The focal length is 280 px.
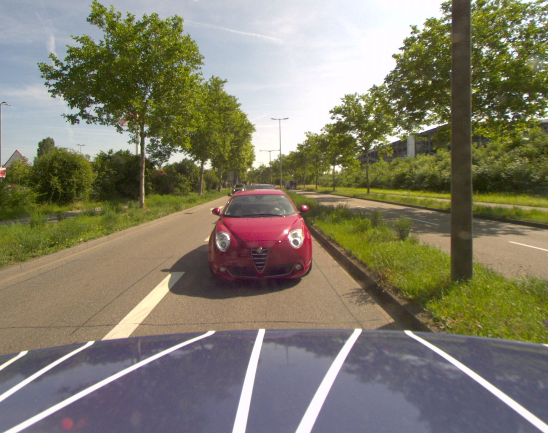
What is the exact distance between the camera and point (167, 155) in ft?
94.0

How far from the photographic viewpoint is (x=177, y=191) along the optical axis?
156ft

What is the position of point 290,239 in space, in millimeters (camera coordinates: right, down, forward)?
(243, 336, 4486)

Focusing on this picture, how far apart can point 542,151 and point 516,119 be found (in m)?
20.4

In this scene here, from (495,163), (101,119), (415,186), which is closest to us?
(101,119)

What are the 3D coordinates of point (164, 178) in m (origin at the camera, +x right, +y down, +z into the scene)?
(-14.49, -5.04, 36.42)

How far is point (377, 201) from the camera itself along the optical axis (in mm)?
24012

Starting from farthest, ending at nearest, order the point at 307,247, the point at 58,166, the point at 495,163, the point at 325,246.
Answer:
the point at 495,163
the point at 58,166
the point at 325,246
the point at 307,247

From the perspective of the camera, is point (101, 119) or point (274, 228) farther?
point (101, 119)

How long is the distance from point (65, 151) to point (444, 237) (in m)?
21.7

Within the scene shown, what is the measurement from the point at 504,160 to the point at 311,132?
3680 centimetres

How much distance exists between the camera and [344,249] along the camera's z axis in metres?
6.16

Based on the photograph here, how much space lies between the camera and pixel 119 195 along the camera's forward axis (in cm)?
2743

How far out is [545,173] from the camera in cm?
2364

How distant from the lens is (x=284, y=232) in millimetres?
4736

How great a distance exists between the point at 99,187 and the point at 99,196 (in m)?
0.77

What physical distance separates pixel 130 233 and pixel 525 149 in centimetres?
3513

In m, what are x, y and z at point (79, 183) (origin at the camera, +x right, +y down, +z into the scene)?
(-13.27, -2.24, 18.66)

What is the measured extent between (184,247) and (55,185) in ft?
48.3

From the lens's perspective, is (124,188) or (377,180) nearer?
(124,188)

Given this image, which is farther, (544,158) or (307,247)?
(544,158)

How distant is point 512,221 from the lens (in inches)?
457

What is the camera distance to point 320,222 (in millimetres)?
9706
